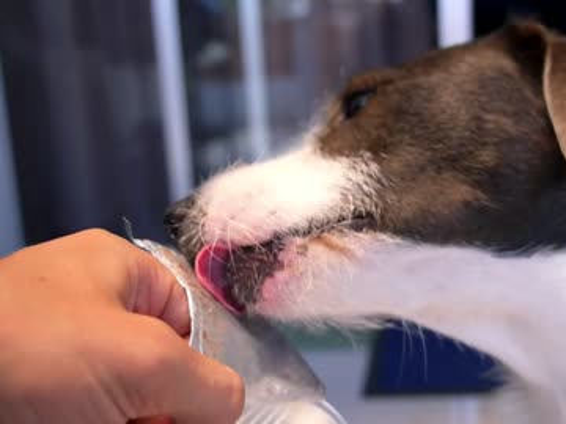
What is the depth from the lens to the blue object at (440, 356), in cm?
83.2
